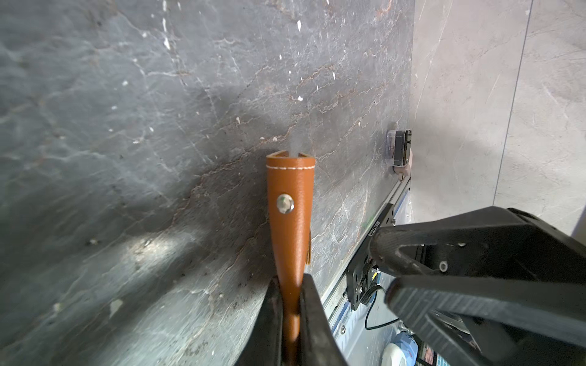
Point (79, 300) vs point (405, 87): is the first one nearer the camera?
Yes
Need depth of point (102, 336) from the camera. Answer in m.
0.079 m
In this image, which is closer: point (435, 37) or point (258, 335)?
Point (258, 335)
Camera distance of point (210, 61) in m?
0.101 m
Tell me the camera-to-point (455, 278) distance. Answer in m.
0.082 m
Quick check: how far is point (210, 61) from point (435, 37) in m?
0.551 m
